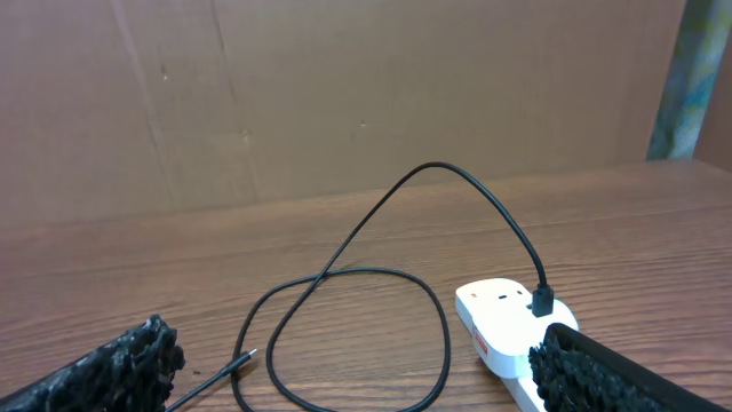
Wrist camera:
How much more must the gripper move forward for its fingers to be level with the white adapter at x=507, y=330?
Around 127 millimeters to go.

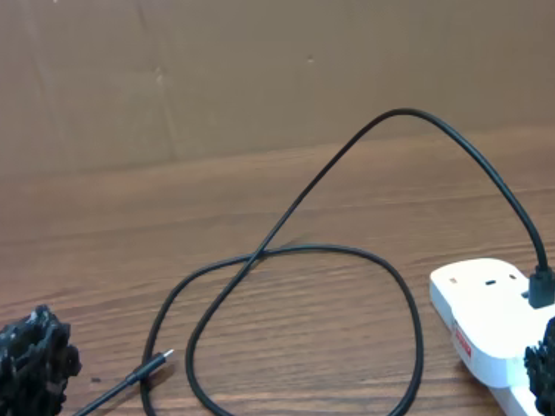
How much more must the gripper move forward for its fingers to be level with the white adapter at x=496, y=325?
Around 127 millimeters to go.

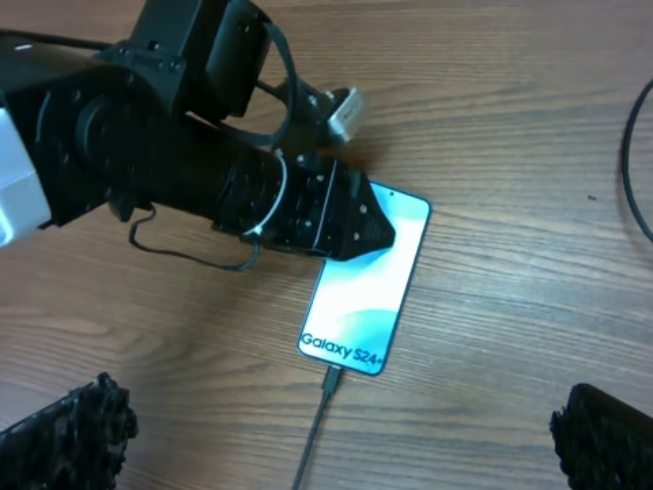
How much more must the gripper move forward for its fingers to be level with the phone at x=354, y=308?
Around 259 millimeters to go.

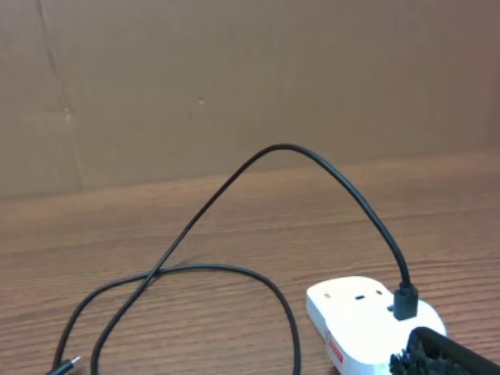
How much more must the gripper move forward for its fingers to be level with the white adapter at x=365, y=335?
Around 127 millimeters to go.

